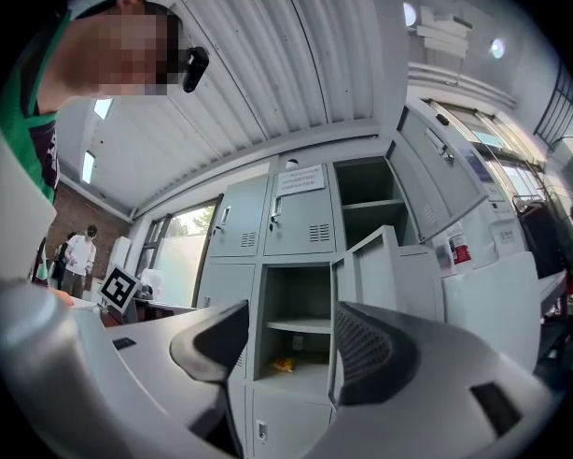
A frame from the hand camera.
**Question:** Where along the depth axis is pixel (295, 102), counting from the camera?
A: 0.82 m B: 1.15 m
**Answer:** B

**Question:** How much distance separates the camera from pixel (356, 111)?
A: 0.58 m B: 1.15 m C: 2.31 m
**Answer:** B

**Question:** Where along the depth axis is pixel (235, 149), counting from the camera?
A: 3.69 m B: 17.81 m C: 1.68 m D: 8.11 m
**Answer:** C

